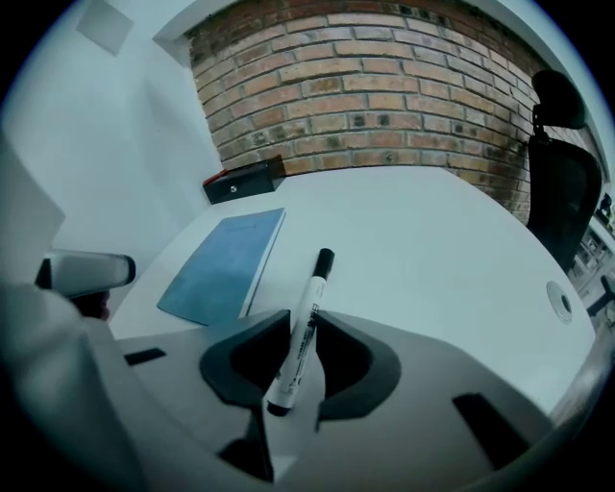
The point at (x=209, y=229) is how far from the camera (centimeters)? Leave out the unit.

29.9

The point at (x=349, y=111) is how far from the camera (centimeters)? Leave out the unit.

33.5

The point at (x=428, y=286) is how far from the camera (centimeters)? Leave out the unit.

11.5

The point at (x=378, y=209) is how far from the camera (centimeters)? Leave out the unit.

22.5

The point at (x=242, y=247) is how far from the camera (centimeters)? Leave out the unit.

19.5

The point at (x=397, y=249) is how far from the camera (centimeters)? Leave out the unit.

15.9

